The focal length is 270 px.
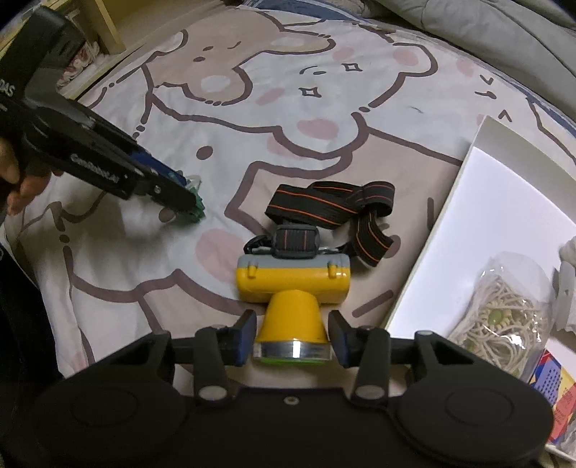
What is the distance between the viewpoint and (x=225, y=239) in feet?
0.749

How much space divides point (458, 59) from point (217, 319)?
1.691 ft

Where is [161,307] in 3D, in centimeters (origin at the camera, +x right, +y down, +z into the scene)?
(-11.2, 4.9, 20.4)

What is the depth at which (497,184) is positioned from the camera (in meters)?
0.232

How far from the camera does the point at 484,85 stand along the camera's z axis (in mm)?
283

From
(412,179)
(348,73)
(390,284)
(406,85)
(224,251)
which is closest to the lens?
(390,284)

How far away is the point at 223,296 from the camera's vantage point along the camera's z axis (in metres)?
0.207

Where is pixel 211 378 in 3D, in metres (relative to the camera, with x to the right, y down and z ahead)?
(-0.021, 0.033, 0.062)

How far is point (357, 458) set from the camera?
3.7 cm

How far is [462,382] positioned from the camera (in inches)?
2.08

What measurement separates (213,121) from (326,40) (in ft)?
0.931

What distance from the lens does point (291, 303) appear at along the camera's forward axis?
0.152 meters

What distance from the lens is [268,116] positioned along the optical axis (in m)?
0.302

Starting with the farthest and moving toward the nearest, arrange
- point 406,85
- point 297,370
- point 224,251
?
1. point 406,85
2. point 224,251
3. point 297,370

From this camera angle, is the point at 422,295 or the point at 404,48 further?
the point at 404,48

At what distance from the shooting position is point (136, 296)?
0.683 feet

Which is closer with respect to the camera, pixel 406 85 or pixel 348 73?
pixel 406 85

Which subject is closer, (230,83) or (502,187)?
(502,187)

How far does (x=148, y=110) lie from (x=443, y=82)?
0.452m

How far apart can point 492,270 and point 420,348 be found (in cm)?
18.2

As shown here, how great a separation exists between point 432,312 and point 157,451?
8.15 inches

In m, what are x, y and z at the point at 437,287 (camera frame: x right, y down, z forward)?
(0.119, 0.031, 0.198)

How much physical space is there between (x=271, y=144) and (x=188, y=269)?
160 millimetres
